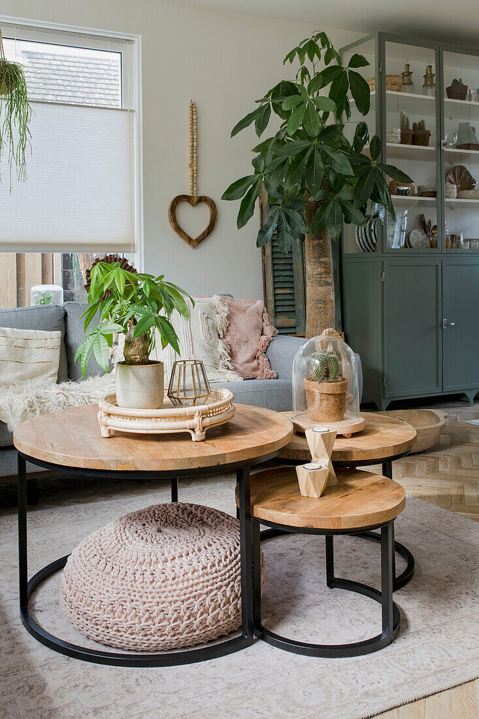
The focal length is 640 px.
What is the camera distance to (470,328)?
4711 mm

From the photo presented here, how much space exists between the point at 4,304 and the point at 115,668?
281cm

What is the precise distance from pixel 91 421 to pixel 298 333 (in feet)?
9.00

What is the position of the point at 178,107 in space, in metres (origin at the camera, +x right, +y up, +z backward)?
(-0.39, 1.61, -4.07)

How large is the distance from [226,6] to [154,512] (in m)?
3.52

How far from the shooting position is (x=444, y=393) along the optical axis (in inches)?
184

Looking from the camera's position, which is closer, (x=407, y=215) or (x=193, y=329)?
(x=193, y=329)

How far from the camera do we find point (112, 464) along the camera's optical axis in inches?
58.1

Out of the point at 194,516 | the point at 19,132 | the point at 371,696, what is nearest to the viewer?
the point at 371,696

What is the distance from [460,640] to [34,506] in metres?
1.81

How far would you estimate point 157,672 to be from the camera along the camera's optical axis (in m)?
1.52

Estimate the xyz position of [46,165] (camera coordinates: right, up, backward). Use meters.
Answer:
(-1.13, 1.14, -3.74)

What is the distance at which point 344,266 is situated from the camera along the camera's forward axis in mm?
4680

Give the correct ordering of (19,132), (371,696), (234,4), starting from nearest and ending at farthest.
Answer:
1. (371,696)
2. (19,132)
3. (234,4)

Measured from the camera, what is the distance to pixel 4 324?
3.11 m

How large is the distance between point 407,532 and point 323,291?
167 centimetres

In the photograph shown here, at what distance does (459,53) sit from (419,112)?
22.7 inches

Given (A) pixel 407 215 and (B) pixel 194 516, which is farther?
(A) pixel 407 215

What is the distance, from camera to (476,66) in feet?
15.3

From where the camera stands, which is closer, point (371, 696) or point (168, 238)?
point (371, 696)

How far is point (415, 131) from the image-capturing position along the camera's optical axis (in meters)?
4.42

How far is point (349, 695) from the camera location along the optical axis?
1.42 m

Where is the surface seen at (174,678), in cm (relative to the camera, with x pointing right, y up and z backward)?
(-15, -75, -150)
